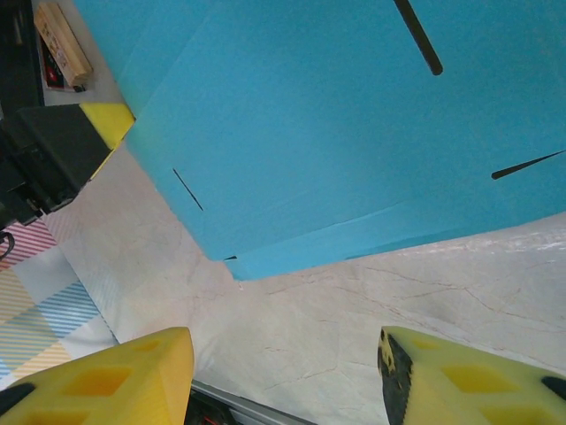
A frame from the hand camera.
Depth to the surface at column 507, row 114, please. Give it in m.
0.131 m
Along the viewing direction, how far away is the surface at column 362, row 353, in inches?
9.9 in
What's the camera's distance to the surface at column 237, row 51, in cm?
18.4 cm
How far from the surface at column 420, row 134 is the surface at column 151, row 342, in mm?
133 mm
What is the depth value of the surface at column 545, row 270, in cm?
15.1 cm
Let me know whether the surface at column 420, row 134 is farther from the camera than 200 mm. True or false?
false
